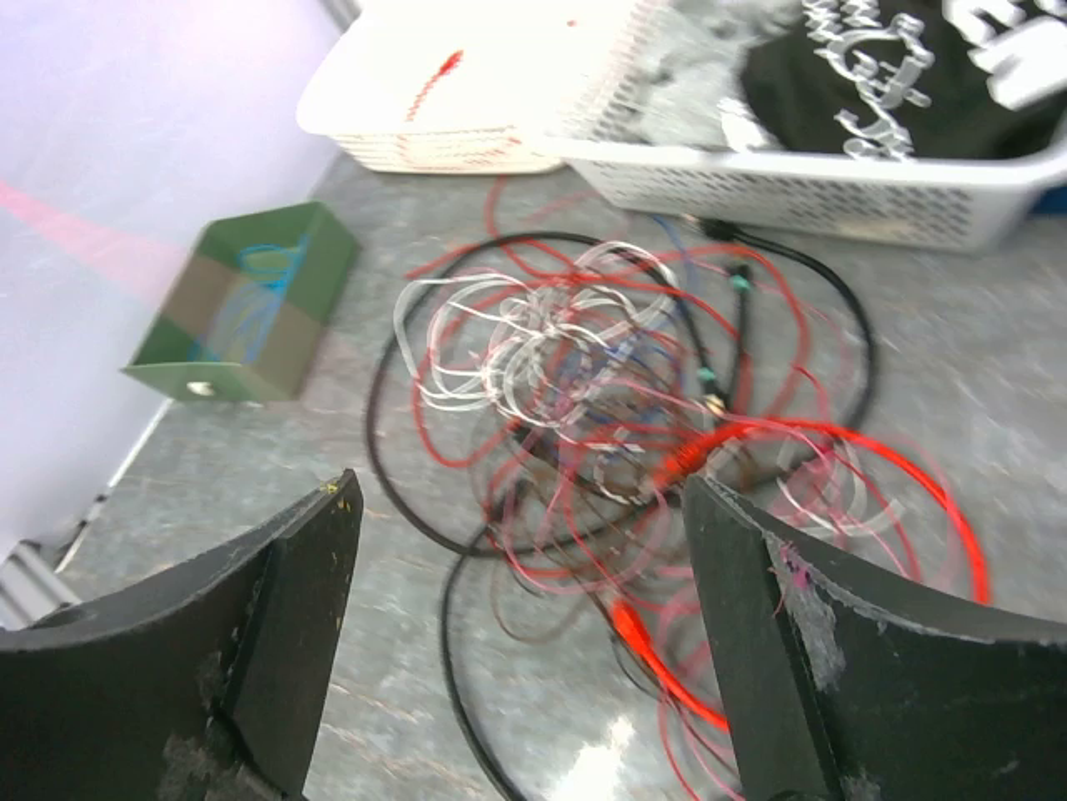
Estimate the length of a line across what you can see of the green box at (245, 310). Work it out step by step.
Actual size ≈ 21.2 cm
Edge pixels: (203, 396), (298, 206)
Apparent size = √((298 - 203)² + (396 - 206)²) = 212 px
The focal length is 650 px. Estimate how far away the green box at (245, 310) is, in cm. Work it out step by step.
Distance from the camera = focal length · actual size / apparent size = 650 · 21.2 / 212 = 65.0 cm
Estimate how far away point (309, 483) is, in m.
0.549
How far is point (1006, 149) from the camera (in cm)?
33.8
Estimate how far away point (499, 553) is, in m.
0.435
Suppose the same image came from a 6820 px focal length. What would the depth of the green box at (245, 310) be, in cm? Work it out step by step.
Distance from the camera = focal length · actual size / apparent size = 6820 · 21.2 / 212 = 682.0 cm
